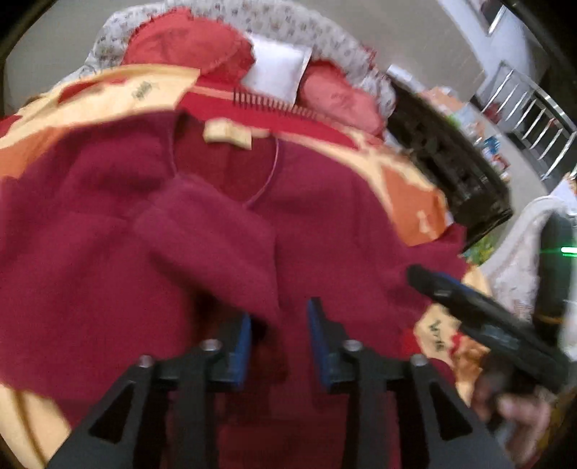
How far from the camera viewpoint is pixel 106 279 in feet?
0.347

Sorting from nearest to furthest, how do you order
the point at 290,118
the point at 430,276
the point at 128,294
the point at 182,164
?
the point at 128,294 < the point at 430,276 < the point at 182,164 < the point at 290,118

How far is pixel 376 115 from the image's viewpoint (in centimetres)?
74.3

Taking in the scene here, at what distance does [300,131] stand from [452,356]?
440mm

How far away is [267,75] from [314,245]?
0.611 meters

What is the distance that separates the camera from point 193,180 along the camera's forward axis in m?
0.162

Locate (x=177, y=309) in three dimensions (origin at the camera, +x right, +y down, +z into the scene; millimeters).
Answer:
(-61, 38, 119)

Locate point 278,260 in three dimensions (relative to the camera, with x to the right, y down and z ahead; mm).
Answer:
(0, 12, 189)

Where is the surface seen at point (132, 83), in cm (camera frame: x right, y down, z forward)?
(-20.4, -22.7, 19.3)

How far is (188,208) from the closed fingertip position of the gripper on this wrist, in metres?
0.089

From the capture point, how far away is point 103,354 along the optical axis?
8.4cm

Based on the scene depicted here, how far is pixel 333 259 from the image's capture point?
8.23 inches

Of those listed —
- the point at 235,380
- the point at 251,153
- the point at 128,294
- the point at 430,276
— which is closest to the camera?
the point at 235,380

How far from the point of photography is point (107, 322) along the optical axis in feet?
0.308

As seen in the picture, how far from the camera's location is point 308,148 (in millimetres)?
224

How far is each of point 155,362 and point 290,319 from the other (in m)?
0.112

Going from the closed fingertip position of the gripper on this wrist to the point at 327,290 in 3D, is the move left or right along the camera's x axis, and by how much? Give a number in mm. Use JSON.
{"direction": "right", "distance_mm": 43}

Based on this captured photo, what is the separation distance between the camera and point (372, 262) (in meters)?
0.229

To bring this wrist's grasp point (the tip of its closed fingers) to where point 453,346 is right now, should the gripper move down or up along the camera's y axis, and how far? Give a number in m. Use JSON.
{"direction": "down", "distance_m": 0.136}

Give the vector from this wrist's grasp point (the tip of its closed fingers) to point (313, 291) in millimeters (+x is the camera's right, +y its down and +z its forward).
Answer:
(30, 4, 55)

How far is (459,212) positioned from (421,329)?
0.903 metres

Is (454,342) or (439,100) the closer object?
(454,342)

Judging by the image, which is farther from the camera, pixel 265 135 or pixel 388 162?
pixel 388 162

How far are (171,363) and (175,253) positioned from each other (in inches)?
2.91

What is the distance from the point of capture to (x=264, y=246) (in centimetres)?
16.7

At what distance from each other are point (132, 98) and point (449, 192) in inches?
47.95

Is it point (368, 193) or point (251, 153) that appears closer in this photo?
point (251, 153)
